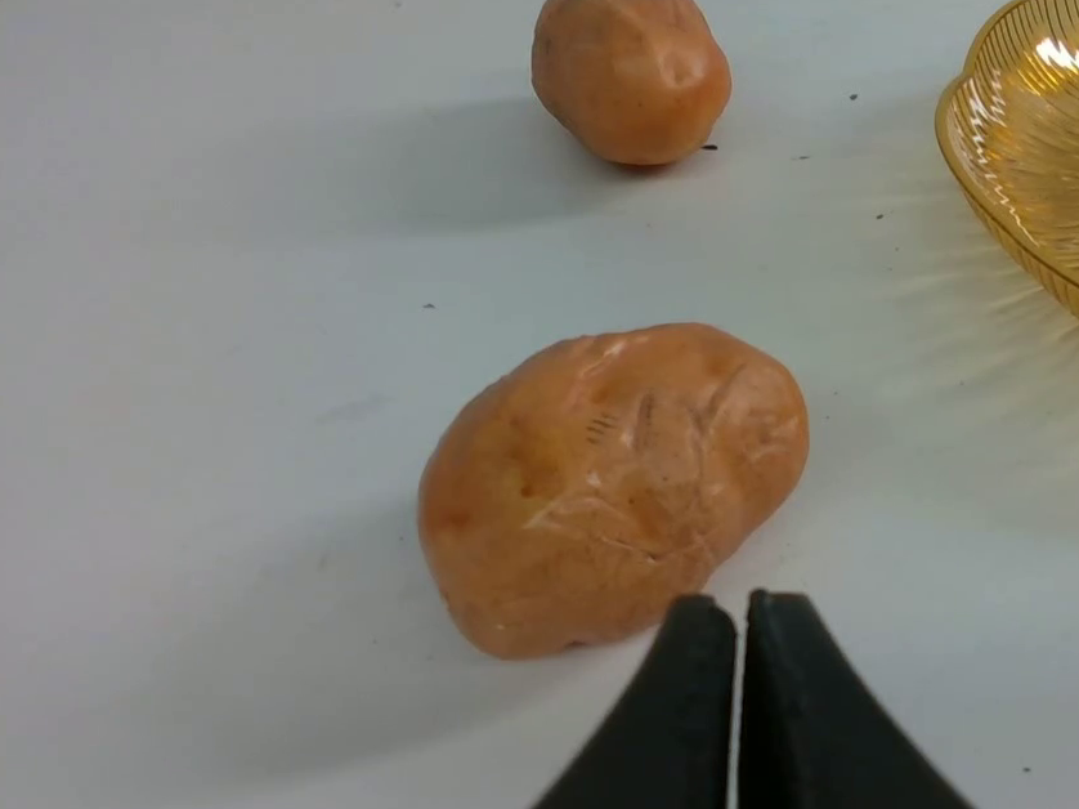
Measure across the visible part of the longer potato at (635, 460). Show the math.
True span: about 9.0 cm
Edges: (440, 594), (779, 362)
Apparent span = sqrt((779 - 440)^2 + (594 - 362)^2) = 411 px
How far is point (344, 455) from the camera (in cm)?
32.4
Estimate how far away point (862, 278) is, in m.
0.365
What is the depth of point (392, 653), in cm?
27.3
